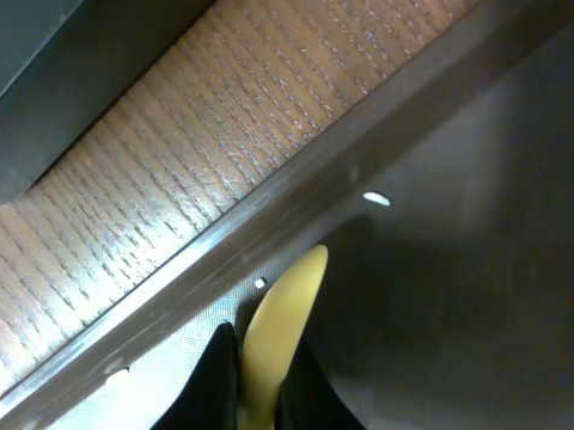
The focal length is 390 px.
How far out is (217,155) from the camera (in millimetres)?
94

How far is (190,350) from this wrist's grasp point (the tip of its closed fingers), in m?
0.018

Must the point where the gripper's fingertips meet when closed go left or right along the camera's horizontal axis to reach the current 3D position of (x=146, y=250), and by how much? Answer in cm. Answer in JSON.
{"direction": "left", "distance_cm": 2.7}

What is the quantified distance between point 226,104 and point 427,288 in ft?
0.210

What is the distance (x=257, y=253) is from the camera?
96 mm

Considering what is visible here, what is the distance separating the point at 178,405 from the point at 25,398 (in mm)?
85

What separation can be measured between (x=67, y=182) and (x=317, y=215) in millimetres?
67

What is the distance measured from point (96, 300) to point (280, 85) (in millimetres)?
76

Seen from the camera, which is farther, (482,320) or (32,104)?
(482,320)

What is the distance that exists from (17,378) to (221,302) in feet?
0.239

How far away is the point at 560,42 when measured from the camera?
0.084 metres

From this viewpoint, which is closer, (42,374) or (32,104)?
(32,104)

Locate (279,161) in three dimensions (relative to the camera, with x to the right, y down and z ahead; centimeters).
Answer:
(-0.2, -1.3, 9.4)

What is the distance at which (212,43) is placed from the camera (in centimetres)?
9.0

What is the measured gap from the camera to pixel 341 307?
0.317 ft

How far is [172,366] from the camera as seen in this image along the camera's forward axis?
0.103 metres

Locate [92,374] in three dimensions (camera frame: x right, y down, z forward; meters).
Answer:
(-0.056, 0.046, 0.106)

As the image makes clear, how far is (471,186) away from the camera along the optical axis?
0.293 ft

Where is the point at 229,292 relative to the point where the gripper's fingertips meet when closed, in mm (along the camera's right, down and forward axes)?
(-5, -15, 4)

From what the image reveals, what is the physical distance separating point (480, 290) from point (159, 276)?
78 millimetres

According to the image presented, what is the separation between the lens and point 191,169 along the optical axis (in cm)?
9.6

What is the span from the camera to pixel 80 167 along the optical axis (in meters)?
0.098

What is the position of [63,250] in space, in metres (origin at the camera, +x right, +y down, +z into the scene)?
(-0.062, 0.010, 0.102)
